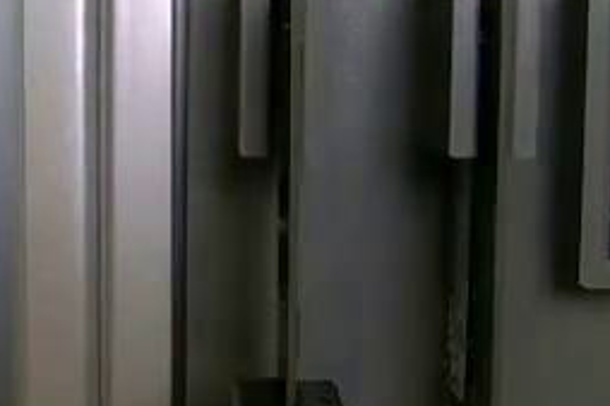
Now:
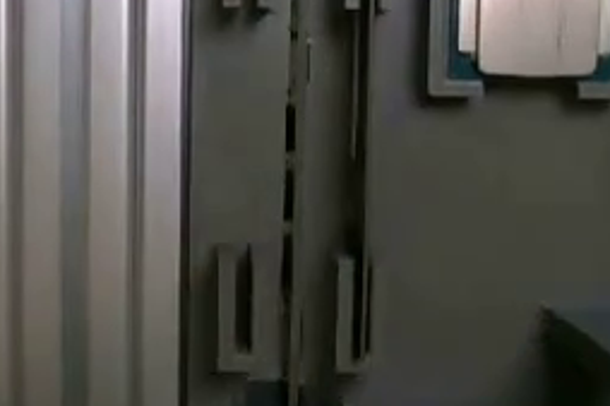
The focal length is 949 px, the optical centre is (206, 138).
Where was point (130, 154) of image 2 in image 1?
[91, 366]
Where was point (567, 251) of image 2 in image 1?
out of view
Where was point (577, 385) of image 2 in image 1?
out of view
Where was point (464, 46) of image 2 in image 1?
out of view
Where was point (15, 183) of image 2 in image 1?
out of view
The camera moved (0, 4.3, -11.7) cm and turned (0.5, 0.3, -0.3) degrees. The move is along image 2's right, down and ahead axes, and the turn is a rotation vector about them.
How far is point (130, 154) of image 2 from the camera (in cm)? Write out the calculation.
Same point in image 1: (91, 366)
Lens distortion: small
Corrected for the turn = (91, 366) rotated by (-0.5, -0.3, 0.3) degrees = (84, 374)
Disparity in y = 374 − 154 = 220 px
Pixels from centre = 374 − 138 = 236 px
Depth = (focal length × move down − pixels from centre × move ahead) ÷ disparity = (949 × 4.3 − 236 × (-11.7)) ÷ 220 = (4080.7 − (-2761.2)) ÷ 220 = 6841.9 ÷ 220 = 31.1 cm
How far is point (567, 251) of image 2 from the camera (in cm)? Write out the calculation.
Same point in image 1: out of view, so can't triangulate
Depth by eye ≈ 30.8 cm
